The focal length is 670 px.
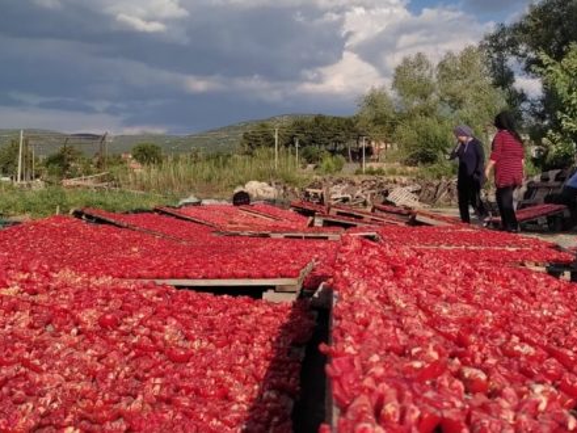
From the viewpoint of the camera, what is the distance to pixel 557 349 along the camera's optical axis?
3.72 m

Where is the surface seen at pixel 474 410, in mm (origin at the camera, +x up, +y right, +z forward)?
(-706, 677, 2457)

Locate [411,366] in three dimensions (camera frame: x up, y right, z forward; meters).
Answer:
(-0.62, 0.50, 2.76)

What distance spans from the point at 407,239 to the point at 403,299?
7.02 metres

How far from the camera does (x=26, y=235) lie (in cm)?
1098

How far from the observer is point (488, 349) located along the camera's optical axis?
3422 millimetres

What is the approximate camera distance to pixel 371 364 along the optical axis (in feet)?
8.77

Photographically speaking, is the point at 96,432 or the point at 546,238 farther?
the point at 546,238

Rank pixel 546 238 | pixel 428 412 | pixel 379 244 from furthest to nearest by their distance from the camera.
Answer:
pixel 546 238, pixel 379 244, pixel 428 412

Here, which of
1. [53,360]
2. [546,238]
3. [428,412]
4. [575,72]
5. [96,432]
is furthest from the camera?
[575,72]

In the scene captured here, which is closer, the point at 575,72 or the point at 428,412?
the point at 428,412

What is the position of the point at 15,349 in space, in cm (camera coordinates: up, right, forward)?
(-88, -182, 444)

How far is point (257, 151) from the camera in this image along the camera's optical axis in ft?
149

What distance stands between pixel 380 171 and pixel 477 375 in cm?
5048

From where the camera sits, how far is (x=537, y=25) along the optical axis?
39773 mm

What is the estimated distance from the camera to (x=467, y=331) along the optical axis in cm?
374

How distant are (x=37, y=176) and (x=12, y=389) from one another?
4707cm

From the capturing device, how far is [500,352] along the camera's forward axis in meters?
3.49

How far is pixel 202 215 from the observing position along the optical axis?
51.5 feet

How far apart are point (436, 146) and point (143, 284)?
52.9 metres

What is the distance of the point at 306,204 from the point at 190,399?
15.2m

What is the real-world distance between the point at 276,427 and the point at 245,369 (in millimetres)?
830

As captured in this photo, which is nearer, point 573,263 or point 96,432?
point 96,432
